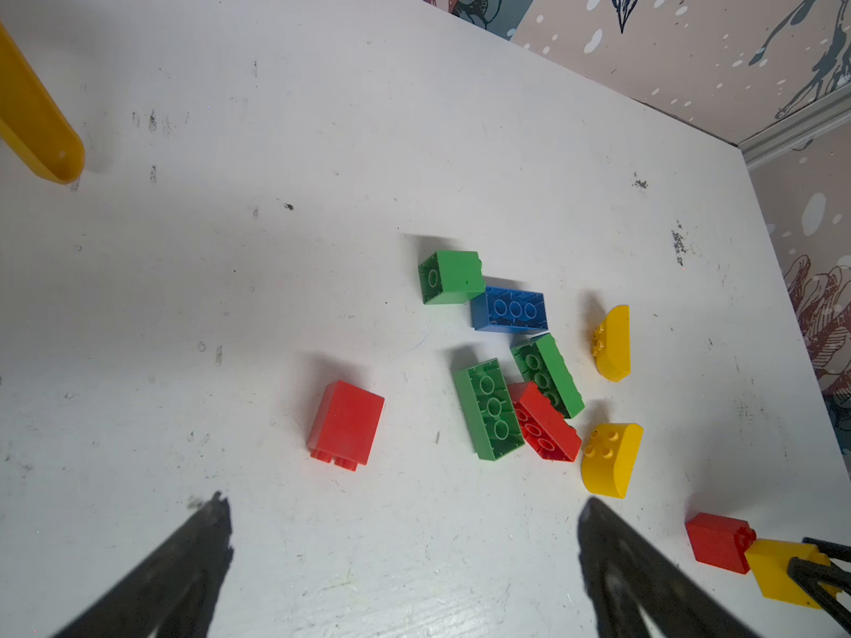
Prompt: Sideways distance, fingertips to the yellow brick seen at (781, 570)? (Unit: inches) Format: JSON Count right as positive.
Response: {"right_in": 12.0}

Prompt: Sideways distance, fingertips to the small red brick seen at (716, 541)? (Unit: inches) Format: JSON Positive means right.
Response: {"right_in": 11.4}

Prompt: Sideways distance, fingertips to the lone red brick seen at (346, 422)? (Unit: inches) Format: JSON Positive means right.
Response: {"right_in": -1.3}

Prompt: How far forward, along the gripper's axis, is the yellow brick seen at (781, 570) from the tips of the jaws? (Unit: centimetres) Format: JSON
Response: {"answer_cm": 10.5}

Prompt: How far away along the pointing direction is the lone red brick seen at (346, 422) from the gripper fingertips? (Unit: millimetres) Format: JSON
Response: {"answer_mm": 97}

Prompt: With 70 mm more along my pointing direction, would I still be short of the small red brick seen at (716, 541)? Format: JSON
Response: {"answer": true}

